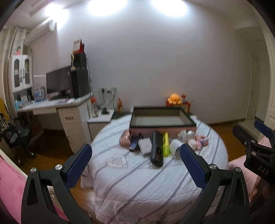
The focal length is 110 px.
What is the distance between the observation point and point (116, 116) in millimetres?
1415

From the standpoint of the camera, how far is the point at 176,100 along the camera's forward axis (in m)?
1.355

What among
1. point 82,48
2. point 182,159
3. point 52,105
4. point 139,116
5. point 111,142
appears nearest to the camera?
point 182,159

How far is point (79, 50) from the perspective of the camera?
102.1 centimetres

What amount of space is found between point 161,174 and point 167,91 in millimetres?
1426

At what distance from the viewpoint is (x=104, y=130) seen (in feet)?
1.528

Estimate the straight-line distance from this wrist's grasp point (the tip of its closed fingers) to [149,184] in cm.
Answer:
16.3

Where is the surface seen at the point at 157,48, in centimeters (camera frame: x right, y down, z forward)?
(33.0, -92.3, 128.8)

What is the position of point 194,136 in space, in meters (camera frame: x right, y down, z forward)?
(0.229, 0.089, 0.352)

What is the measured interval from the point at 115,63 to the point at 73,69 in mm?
575

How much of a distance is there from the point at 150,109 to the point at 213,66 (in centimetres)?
171.9

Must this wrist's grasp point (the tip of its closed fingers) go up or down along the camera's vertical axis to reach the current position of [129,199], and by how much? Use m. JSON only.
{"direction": "down", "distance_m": 0.163}

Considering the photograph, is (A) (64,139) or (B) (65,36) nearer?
(B) (65,36)

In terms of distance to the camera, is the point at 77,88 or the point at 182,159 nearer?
the point at 182,159

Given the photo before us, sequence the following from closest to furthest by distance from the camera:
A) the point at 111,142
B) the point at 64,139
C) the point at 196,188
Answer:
the point at 196,188, the point at 111,142, the point at 64,139

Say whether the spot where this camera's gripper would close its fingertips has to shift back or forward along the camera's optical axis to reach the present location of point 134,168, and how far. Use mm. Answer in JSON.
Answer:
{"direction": "forward", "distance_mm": 133}

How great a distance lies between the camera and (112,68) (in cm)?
136.8

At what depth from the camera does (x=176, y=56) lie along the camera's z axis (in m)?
1.327

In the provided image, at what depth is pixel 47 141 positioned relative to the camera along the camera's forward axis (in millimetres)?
1439

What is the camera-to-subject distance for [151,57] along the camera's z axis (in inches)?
52.41

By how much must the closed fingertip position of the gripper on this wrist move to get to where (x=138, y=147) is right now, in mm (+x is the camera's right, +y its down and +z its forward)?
(11, 79, 215)

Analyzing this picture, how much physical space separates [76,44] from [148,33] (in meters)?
1.000

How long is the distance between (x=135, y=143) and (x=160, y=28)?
5.357ft

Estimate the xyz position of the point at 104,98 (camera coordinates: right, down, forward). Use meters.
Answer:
(-0.451, -0.222, 1.501)

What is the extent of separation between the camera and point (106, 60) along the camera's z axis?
4.335 ft

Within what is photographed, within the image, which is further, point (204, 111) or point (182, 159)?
point (204, 111)

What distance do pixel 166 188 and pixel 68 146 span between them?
1.676 meters
